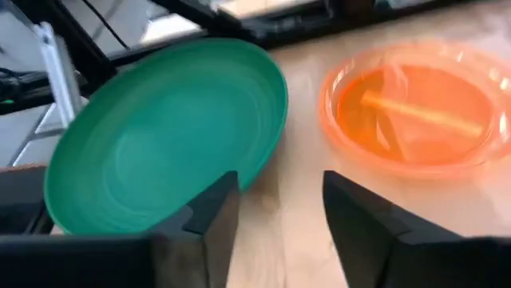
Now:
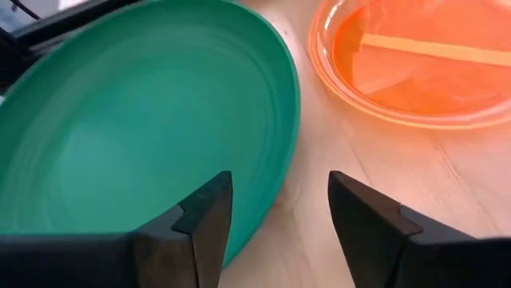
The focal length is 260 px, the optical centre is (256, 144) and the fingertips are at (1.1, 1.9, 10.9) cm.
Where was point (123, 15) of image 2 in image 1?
[180, 51]
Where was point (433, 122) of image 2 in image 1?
[406, 168]
